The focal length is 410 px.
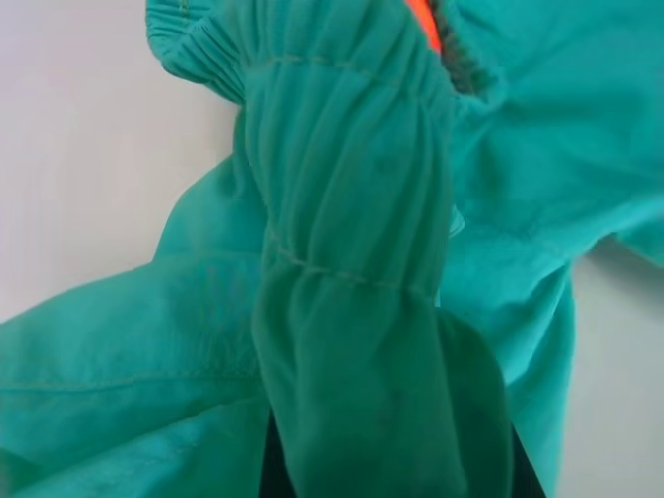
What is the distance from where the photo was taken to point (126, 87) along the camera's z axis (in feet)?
0.682

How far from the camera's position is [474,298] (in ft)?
0.421

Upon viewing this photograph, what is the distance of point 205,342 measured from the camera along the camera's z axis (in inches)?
4.48

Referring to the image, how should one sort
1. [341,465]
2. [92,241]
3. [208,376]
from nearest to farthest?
[341,465] < [208,376] < [92,241]

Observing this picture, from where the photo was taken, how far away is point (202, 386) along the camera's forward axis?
0.110 meters

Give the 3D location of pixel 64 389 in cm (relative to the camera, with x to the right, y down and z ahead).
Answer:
(-7.3, 3.8, 11.2)

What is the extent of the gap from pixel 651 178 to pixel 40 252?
243 mm

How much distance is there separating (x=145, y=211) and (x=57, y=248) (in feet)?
0.147

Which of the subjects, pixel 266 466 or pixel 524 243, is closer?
pixel 266 466

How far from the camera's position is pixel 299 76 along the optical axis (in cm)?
7.1

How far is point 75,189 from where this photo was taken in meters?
0.192

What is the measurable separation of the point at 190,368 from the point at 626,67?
6.68 inches

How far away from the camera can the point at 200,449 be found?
0.101 metres

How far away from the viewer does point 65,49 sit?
230 millimetres

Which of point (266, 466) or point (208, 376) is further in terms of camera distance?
point (208, 376)

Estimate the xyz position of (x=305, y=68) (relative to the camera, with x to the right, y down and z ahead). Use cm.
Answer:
(-0.4, -3.2, 7.1)

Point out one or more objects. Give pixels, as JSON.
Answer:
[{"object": "gathered waistband", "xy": [342, 156]}]

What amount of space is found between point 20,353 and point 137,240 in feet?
0.221
